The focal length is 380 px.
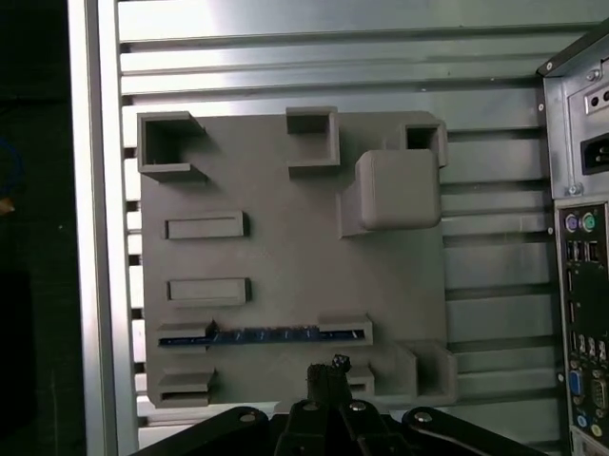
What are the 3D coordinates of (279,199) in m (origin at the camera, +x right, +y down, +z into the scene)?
(-0.017, -0.024, 0.273)

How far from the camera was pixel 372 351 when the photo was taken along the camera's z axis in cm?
27.3

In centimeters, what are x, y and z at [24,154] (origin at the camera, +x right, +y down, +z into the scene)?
(-81.9, -23.2, 109.4)

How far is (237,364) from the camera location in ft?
0.887

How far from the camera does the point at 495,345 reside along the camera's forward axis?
0.283 meters

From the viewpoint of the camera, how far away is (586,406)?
252 mm

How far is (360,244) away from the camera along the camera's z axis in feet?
0.900

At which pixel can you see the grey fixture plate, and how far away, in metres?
[286, 256], 0.272 metres

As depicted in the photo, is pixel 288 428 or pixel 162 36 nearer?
pixel 288 428

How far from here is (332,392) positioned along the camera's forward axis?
5.55 inches

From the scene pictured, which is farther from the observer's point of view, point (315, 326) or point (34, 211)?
point (34, 211)

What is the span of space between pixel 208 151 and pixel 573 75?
26.8cm

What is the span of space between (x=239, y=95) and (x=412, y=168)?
188mm

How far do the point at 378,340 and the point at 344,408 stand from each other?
0.159m

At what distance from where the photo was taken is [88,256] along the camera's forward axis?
0.902 ft

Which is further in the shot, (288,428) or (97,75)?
(97,75)

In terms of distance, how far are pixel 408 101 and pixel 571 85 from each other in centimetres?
11.6

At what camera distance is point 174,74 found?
0.921 feet
